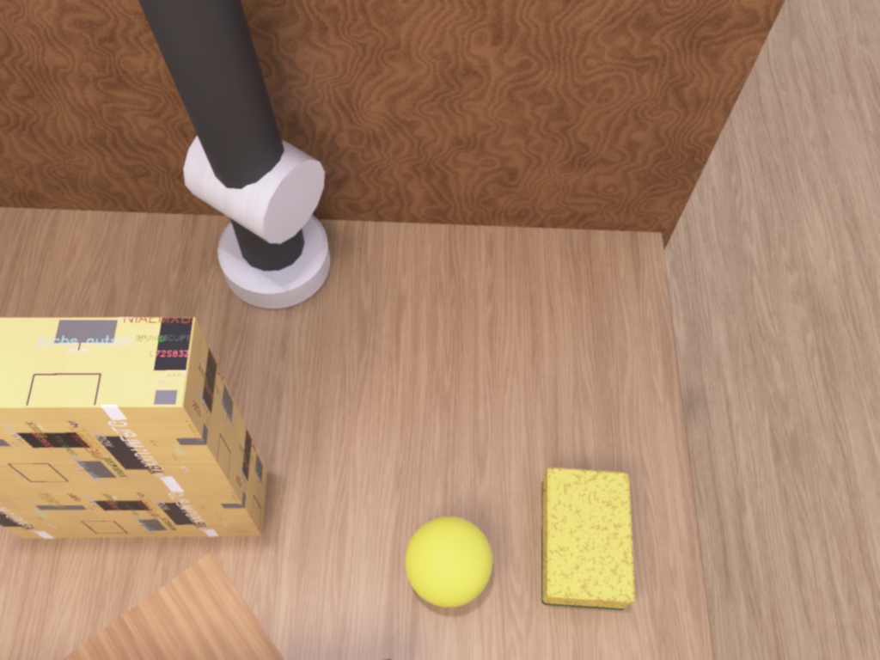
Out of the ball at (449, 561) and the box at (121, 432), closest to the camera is the box.
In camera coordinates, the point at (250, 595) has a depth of 65 cm.
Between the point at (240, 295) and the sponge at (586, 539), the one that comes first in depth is the sponge at (586, 539).
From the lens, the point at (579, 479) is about 67 cm away.
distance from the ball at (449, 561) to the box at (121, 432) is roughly 25 cm
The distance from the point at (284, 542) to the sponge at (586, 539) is 24 cm.
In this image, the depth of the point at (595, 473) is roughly 67 cm.
